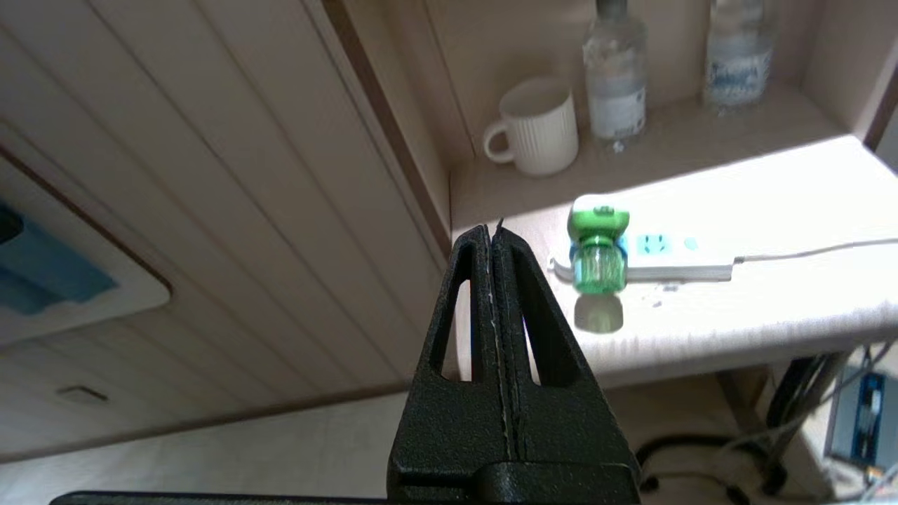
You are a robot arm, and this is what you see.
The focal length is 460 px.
What's the distance from my viewpoint to the white mug (cm)? No need to be exact. Don't use digits. -> Fifty-six centimetres
Before I pick it up, is the white mug wider than 6 centimetres? Reply YES or NO. -> YES
